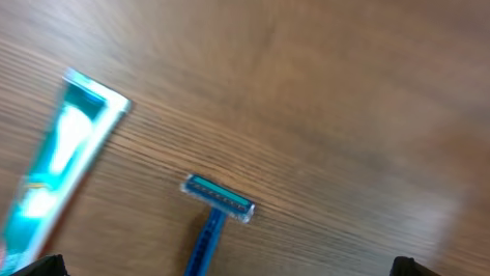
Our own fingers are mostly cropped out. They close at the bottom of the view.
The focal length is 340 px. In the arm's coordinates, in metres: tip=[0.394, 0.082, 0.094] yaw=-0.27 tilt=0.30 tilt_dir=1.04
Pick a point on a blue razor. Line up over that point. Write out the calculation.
Blue razor: at (231, 204)
Spot straight below the gripper: (212, 181)
Offset right in the image: about 0.011 m
Offset up in the image: about -0.013 m
Image right, in the arm's axes = (cos(yaw), sin(yaw)) = (cos(-0.27), sin(-0.27)) = (0.964, -0.267)
Image up, in the arm's axes = (-sin(yaw), cos(yaw)) = (0.267, 0.964)
Move = offset right * image right + offset up * image up = 0.011 * (0.964, -0.267) + (-0.013) * (0.267, 0.964) = (0.007, -0.015) m
New position = tip + move = (0.394, 0.082) + (0.007, -0.015) = (0.401, 0.067) m
Length of the move = sqrt(0.007^2 + (-0.015)^2) = 0.017 m
Already lined up (within 0.02 m)? 0.017 < 0.02, so yes
